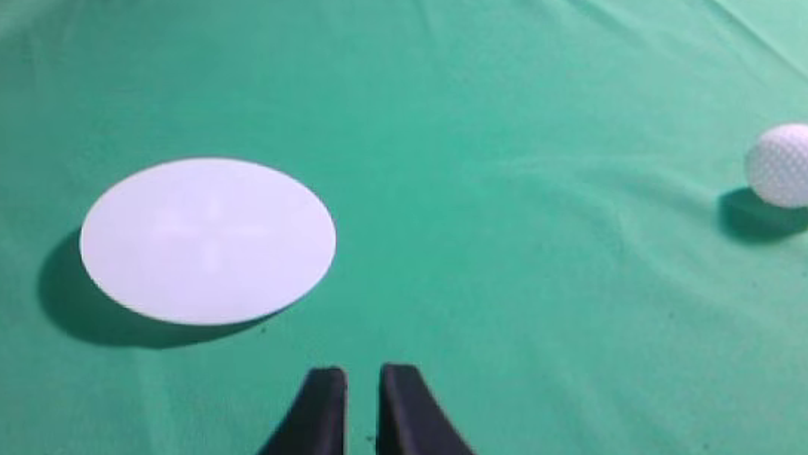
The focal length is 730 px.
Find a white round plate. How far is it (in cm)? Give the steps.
Position in the image: (201, 240)
Endpoints: (80, 241), (334, 241)
Apparent size = 334 - 80 = 254 px
Real size ~ 11.8 cm
Depth = focal length * real size / apparent size = 730 * 11.8 / 254 = 33.9 cm
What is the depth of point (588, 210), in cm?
36.7
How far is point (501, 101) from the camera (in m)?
0.46
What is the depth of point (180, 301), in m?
0.32
